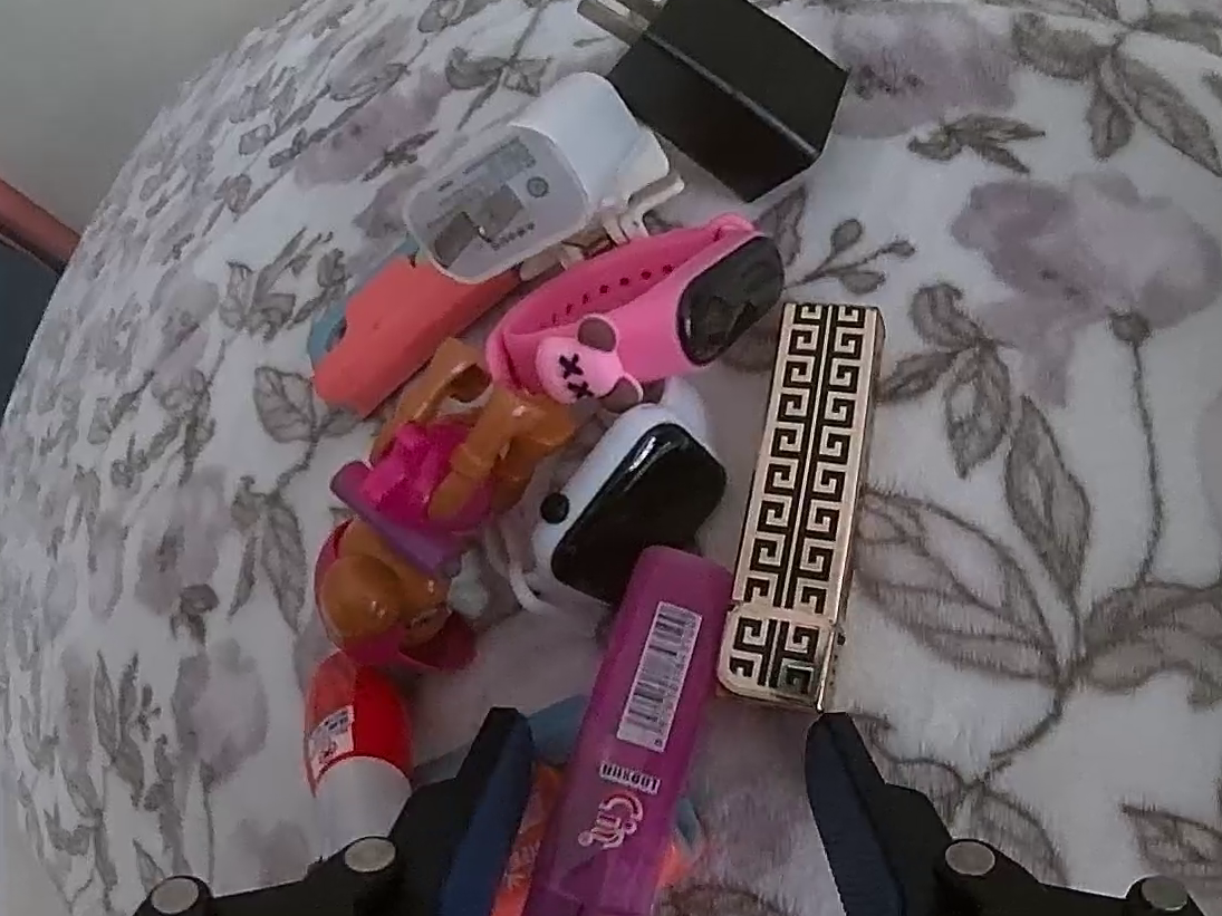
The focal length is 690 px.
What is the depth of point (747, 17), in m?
0.132
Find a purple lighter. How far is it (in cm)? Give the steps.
Pixel: (628, 786)
Edge pixels: (572, 752), (686, 789)
Size in pixels = sqrt((686 - 572)^2 + (789 - 752)^2) = 120 px
Actual size ≈ 2.0 cm
Depth = focal length * actual size / size in pixels = 690 * 2.0 / 120 = 11.5 cm
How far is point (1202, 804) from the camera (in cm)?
9.4
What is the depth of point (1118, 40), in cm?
12.2
